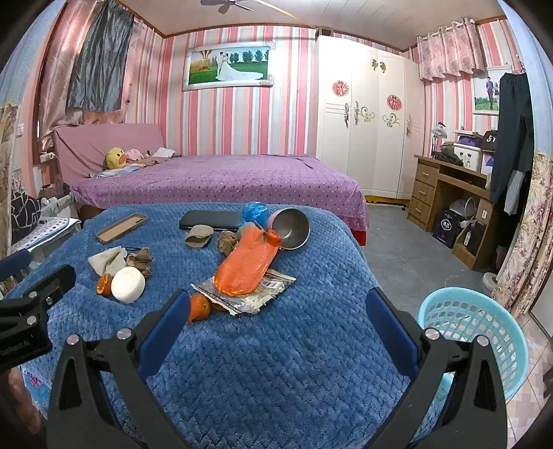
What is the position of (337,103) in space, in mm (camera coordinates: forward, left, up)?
(2128, -710, 1446)

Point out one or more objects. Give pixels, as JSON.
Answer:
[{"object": "light-blue basket", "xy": [484, 332]}]

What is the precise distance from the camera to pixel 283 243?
16.37 inches

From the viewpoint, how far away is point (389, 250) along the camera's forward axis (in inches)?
56.66

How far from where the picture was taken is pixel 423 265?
1238 mm

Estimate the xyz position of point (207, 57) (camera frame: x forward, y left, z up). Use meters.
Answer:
(2.264, 1.017, 2.489)

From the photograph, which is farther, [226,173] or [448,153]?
[448,153]

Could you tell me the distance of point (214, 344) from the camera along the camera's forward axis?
206mm

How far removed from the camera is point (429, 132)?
216.2 centimetres

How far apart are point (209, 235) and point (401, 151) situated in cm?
279.7

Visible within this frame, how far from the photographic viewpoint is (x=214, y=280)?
0.272m

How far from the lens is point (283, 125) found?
9.115ft

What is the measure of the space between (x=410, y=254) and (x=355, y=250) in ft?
4.251

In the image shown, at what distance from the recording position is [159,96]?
2456 mm

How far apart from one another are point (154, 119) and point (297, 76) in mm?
2224

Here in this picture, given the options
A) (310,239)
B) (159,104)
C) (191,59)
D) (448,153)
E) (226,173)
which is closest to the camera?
(310,239)

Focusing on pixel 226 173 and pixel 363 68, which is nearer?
pixel 226 173

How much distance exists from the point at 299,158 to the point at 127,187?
66.46 inches
